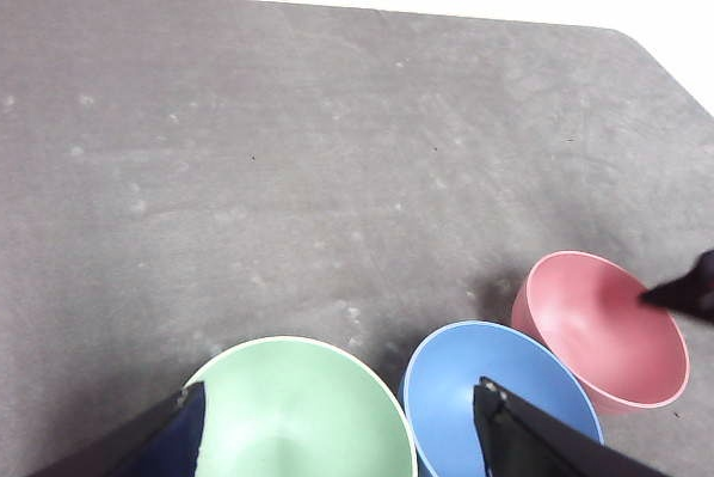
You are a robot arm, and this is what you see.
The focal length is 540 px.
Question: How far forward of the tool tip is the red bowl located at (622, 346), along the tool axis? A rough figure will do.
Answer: Close to 329 mm.

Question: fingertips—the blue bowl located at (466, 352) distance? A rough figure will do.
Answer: I'd put it at 311 mm.

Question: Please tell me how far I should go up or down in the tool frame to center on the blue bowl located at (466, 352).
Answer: It's 125 mm down.

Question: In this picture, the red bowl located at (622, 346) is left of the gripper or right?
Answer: From what I can see, right.

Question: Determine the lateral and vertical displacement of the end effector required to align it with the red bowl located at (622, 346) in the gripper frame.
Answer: Go 255 mm right and 150 mm down.

